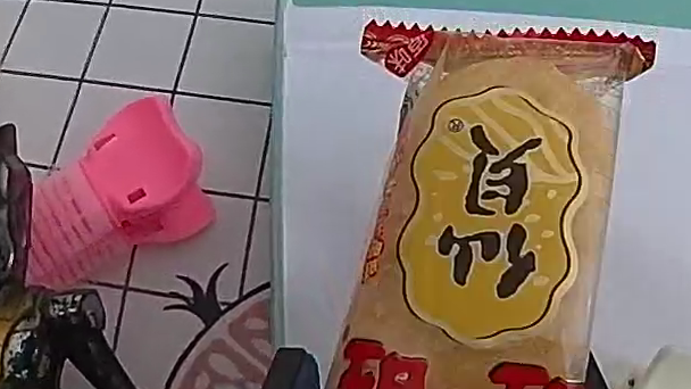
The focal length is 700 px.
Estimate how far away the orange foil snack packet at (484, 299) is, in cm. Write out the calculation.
Physical span ≈ 3.7 cm
Edges: (359, 283), (591, 313)
Span in the image = √((591 - 359)² + (313 - 283)²) = 234 px
Distance from the camera = focal length · physical span / span in the image = 700 · 3.7 / 234 = 11.1 cm
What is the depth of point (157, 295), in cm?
16.3
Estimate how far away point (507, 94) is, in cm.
11.8
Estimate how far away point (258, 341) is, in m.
0.16
